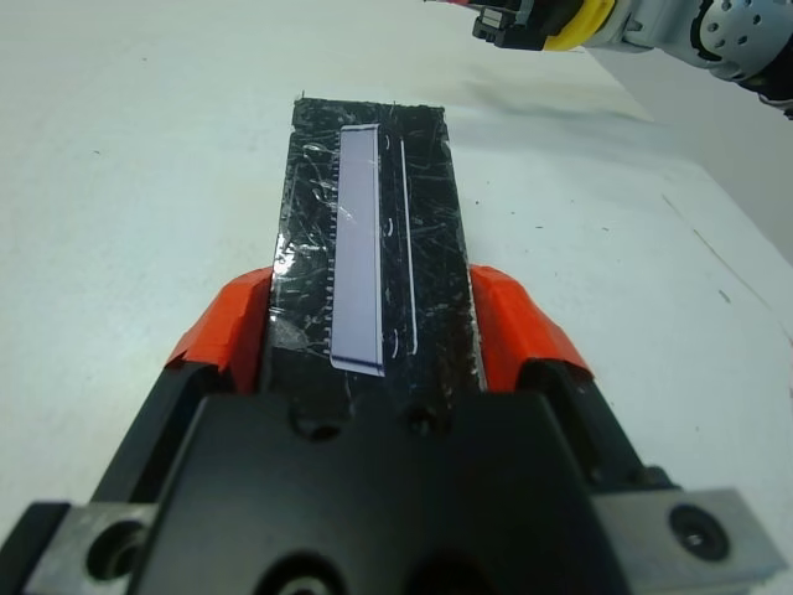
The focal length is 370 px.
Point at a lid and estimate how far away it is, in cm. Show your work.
Pixel: (372, 234)
Endpoints: (275, 257), (468, 270)
Size in the image = √((468 - 275)² + (270 - 257)²) = 193 px
Real size ≈ 5.9 cm
Depth = focal length × real size / size in the image = 370 × 5.9 / 193 = 11.3 cm
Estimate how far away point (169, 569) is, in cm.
4.1
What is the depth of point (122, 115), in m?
0.193
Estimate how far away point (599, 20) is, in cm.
20.4
